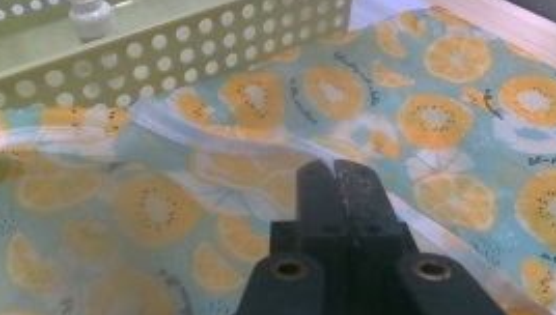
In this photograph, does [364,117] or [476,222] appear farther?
[364,117]

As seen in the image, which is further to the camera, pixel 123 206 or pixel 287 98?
pixel 287 98

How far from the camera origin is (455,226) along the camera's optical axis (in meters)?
0.243

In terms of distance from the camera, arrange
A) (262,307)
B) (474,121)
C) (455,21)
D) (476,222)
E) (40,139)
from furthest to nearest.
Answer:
1. (455,21)
2. (474,121)
3. (476,222)
4. (40,139)
5. (262,307)

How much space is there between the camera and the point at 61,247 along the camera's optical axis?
20.1 centimetres

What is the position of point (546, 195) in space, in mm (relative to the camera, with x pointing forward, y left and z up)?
(245, -150, -21)

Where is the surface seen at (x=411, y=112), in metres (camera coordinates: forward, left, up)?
(0.307, -0.092, 0.031)

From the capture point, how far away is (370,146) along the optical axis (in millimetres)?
289

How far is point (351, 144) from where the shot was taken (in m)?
0.290

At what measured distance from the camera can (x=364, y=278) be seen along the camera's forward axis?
0.079 meters

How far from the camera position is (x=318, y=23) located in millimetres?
326

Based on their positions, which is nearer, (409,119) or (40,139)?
(40,139)

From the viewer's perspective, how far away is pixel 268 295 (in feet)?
0.213

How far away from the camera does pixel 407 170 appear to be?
0.893 ft

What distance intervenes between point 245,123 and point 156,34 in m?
0.075

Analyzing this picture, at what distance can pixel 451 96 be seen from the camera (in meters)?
0.312

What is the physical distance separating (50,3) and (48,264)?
28.5 centimetres

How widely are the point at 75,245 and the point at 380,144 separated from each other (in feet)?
0.610

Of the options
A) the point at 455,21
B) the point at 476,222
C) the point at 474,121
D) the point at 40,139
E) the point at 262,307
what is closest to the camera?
the point at 262,307

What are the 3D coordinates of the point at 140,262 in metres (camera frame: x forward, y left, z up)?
(0.199, 0.060, -0.046)

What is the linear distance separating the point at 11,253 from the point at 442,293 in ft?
0.681

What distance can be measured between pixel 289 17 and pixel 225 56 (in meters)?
0.054

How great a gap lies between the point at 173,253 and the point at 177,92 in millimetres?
127
